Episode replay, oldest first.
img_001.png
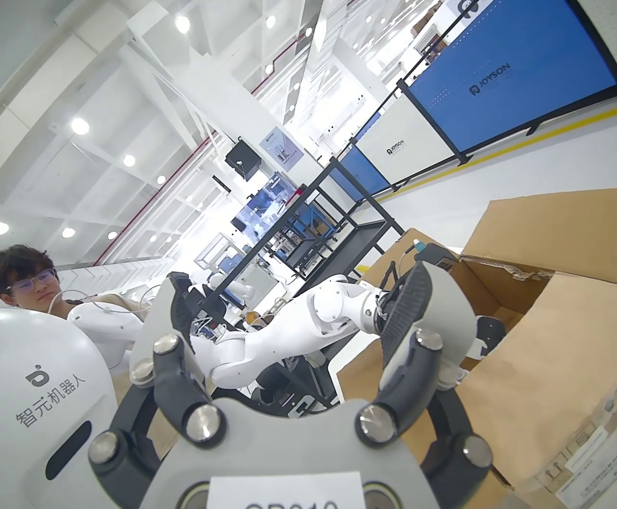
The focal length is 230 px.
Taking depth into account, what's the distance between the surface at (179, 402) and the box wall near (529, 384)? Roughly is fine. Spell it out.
thirteen inches
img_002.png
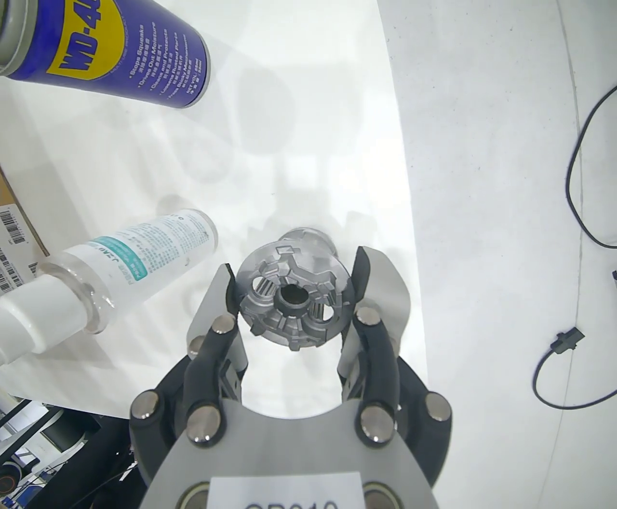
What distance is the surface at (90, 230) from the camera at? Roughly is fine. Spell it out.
eight inches
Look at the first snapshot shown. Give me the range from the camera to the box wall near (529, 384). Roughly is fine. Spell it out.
nine inches
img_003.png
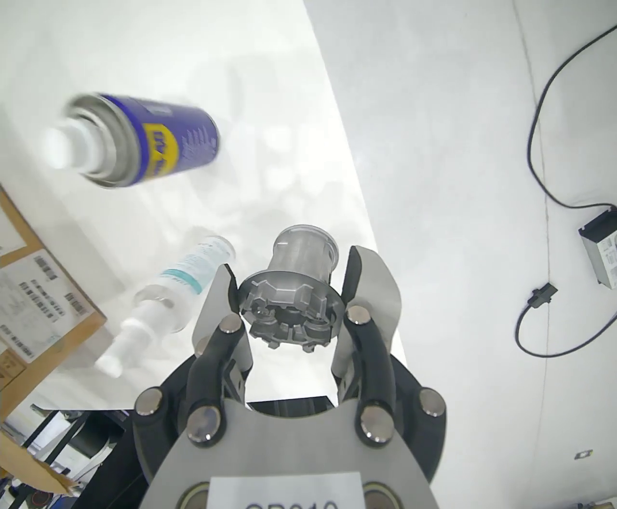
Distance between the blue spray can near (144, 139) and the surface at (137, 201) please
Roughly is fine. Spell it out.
six inches
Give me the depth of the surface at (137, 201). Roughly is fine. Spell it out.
nine inches
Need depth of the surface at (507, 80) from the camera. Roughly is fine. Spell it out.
twenty-one inches
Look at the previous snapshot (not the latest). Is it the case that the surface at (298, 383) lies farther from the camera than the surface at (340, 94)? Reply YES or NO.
YES
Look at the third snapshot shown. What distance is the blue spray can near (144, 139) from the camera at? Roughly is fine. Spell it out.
four inches
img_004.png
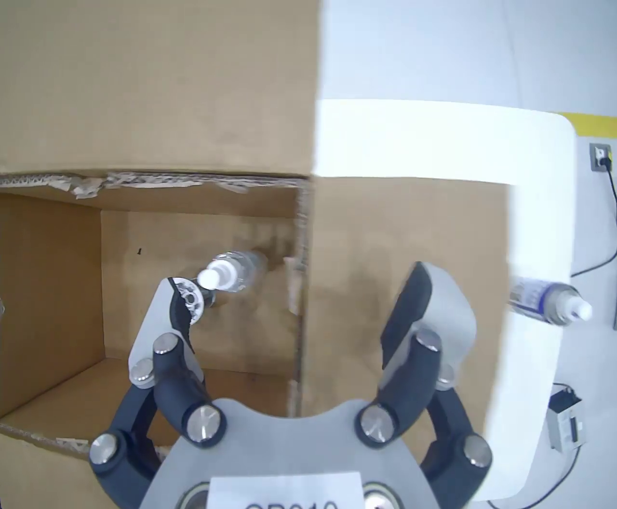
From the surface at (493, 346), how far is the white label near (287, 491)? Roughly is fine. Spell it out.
five inches
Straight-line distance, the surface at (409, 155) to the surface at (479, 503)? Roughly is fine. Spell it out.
twenty-one inches
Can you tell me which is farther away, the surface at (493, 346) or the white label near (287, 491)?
the surface at (493, 346)
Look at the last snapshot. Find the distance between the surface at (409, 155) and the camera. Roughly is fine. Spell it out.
twelve inches
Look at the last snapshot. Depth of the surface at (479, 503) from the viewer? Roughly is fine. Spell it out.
thirteen inches
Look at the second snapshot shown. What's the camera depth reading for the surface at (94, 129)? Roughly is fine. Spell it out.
six inches
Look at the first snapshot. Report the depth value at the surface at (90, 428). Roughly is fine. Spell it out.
ten inches
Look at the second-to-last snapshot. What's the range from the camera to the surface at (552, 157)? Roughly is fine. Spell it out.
twenty-four inches
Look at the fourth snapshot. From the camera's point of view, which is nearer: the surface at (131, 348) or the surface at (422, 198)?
the surface at (422, 198)
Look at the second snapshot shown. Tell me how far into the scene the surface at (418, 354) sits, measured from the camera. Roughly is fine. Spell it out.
seven inches
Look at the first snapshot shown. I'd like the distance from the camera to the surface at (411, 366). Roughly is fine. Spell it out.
three inches
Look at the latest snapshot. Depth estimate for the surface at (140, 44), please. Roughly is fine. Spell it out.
five inches
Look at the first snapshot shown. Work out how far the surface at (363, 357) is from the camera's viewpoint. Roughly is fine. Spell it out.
eighteen inches
